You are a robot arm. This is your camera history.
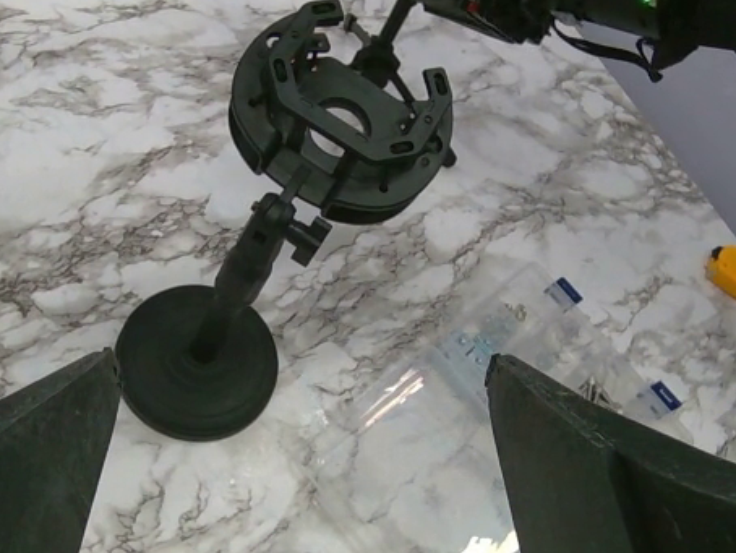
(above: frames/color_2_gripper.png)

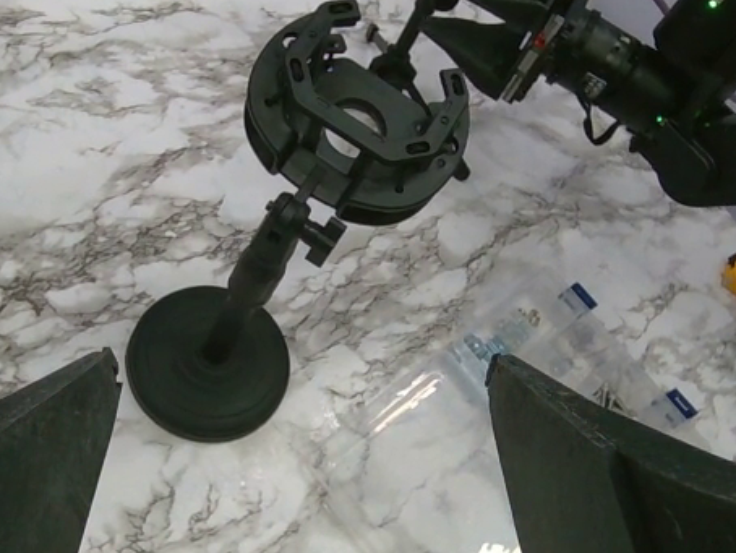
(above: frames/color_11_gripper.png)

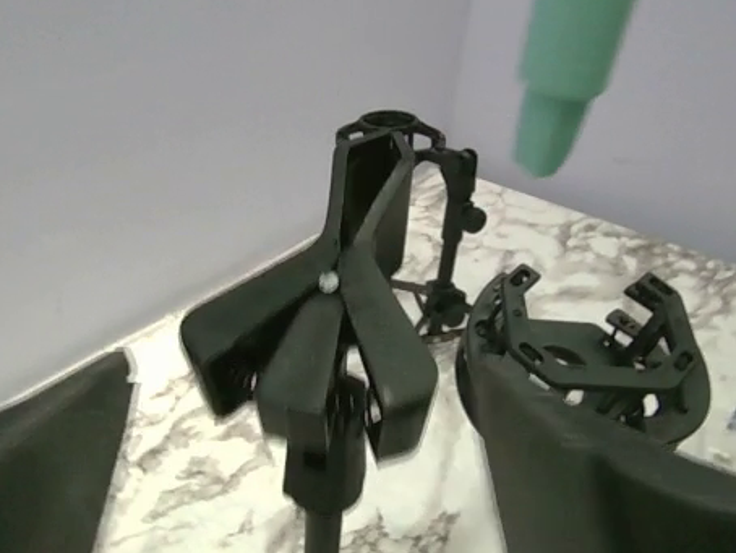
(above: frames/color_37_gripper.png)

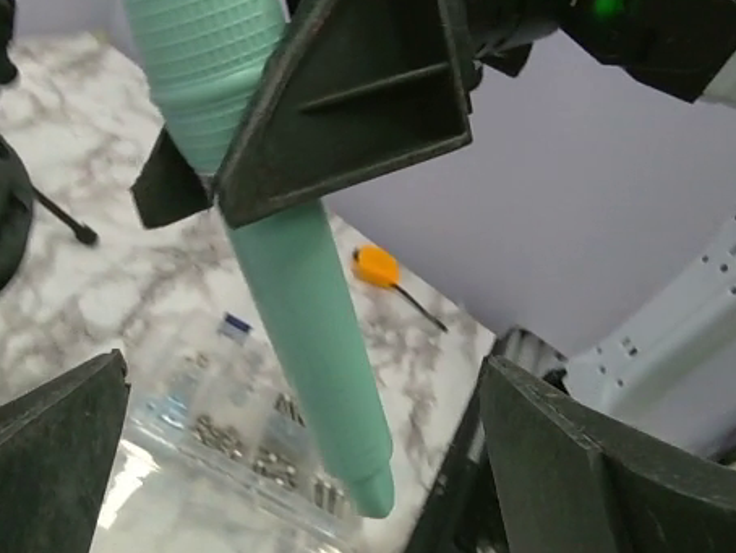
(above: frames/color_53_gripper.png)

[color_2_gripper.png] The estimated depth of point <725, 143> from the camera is 78.7 cm.
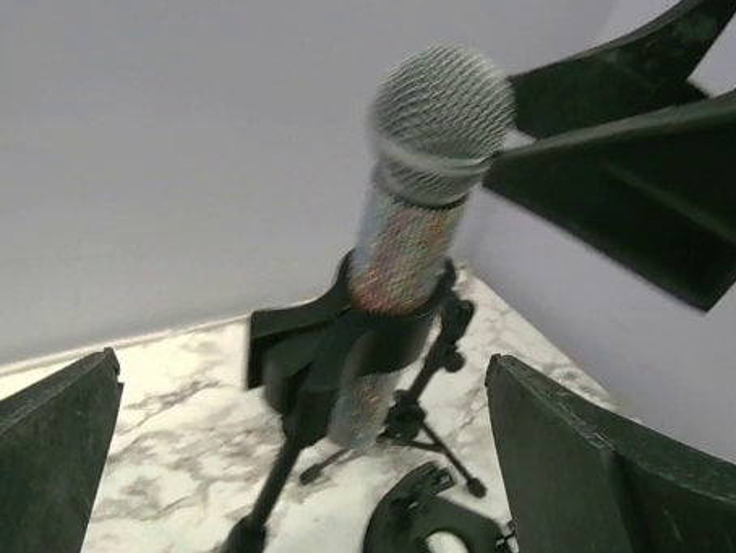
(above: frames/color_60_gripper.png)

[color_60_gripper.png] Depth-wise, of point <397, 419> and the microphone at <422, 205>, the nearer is the microphone at <422, 205>.
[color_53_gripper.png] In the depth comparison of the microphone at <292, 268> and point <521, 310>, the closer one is the microphone at <292, 268>.
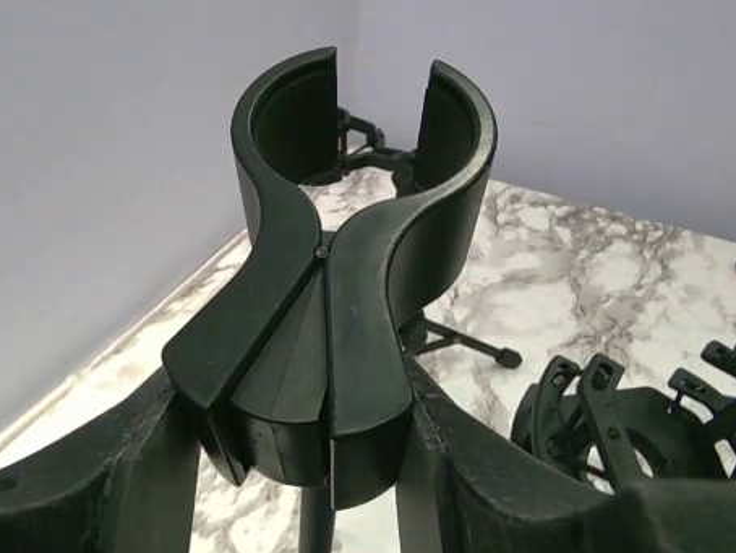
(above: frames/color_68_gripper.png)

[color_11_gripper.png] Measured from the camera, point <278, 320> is 46.7 cm away.
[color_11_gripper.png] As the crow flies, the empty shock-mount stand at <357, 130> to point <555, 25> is 25.4 cm.
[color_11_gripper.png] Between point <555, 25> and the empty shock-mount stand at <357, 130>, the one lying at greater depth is point <555, 25>.
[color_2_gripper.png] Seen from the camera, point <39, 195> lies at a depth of 44.1 cm.
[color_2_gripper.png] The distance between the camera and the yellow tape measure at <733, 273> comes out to 70.5 cm.
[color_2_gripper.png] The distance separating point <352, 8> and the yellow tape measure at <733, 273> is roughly 50.2 cm.
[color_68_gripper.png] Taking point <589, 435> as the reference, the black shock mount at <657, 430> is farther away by 4.8 cm.
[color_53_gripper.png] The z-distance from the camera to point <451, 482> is 61.1 cm.
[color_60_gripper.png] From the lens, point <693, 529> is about 6.9 cm away.
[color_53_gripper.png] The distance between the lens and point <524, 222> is 83.4 cm.
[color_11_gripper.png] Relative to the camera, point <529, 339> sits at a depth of 55.1 cm.
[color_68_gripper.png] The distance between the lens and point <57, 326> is 48.3 cm.
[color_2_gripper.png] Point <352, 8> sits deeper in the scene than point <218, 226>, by 20.5 cm.
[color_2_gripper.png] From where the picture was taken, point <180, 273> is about 45.7 cm away.
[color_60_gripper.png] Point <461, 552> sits 38.0 cm from the camera.
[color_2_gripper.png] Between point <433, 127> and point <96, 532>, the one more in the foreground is point <433, 127>.
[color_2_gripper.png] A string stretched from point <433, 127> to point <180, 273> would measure 24.6 cm.
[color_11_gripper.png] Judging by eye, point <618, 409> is 55.0 cm from the camera.
